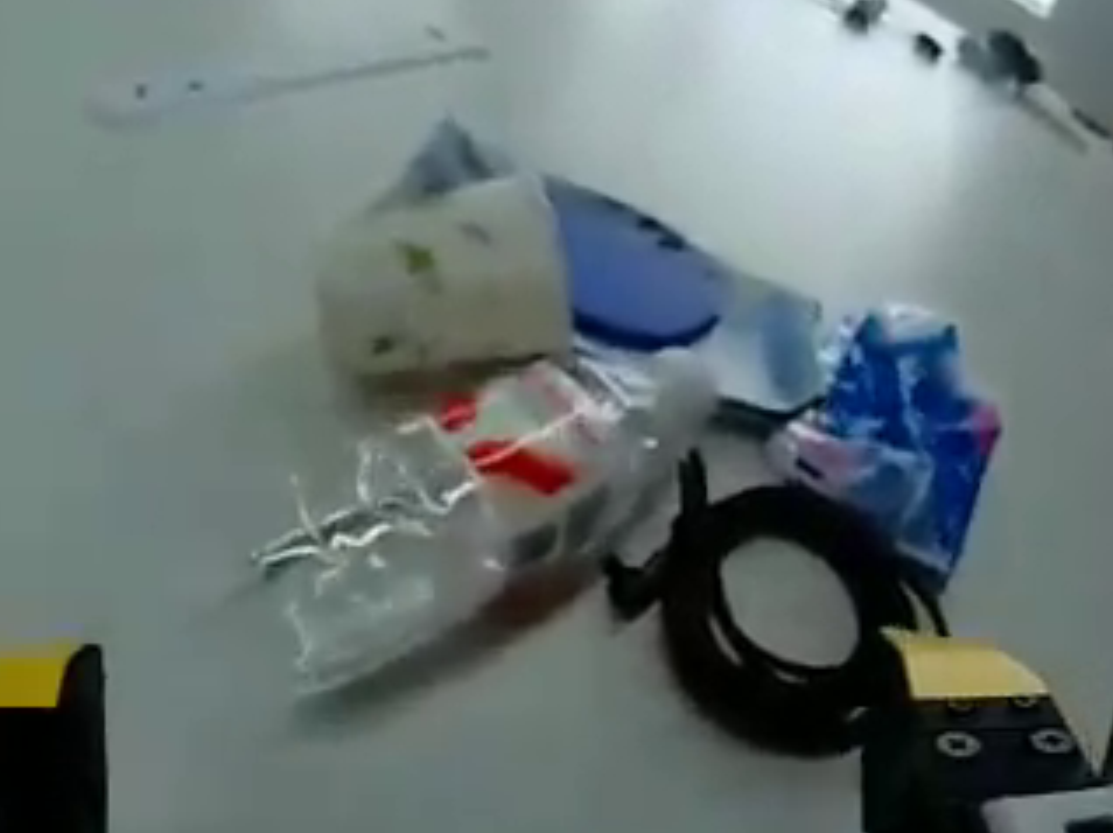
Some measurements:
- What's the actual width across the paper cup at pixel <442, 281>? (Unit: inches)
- Approximately 2.2in.
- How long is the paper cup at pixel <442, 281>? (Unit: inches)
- I'd put the paper cup at pixel <442, 281> at 3.2in.
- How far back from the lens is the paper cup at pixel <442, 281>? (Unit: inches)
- Somewhere near 9.4in.
